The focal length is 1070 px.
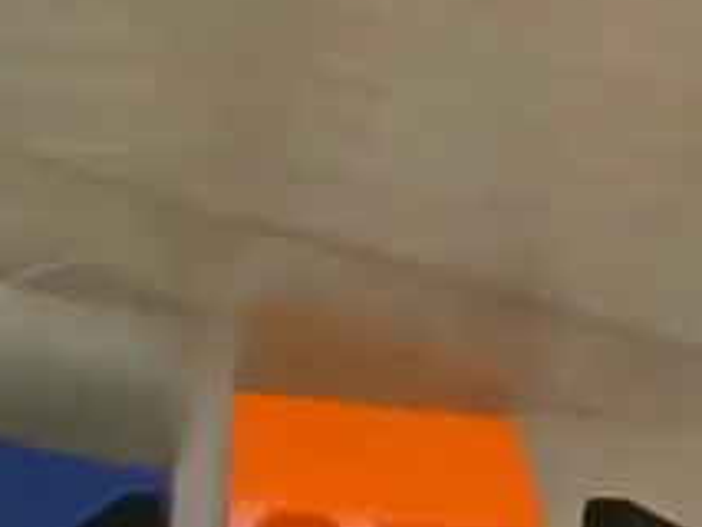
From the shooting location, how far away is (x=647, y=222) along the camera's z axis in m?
0.105

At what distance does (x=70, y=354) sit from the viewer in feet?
0.359

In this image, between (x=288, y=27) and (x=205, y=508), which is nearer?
(x=288, y=27)

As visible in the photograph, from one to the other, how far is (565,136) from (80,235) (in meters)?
0.047

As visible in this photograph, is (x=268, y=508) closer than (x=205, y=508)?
Yes

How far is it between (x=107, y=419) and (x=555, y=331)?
0.158 feet

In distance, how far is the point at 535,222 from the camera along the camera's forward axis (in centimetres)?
10.4

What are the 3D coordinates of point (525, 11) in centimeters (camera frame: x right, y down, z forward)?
(1.5, -2.2, 9.5)

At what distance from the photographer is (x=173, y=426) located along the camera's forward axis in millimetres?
114

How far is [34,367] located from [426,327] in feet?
0.135

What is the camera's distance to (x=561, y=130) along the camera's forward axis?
0.100 meters

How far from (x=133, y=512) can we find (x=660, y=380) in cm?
5.6

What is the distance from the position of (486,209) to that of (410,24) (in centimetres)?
1.9

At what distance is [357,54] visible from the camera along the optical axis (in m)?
0.096

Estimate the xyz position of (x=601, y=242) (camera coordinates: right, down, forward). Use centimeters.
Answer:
(2.4, -0.2, 10.5)

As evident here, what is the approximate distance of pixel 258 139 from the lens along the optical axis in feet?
0.325

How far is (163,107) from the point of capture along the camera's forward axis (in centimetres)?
9.7

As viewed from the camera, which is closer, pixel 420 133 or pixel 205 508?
pixel 420 133

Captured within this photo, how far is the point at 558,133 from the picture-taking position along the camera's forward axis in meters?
0.100

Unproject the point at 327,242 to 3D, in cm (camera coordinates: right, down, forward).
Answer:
(-0.2, -0.2, 10.4)
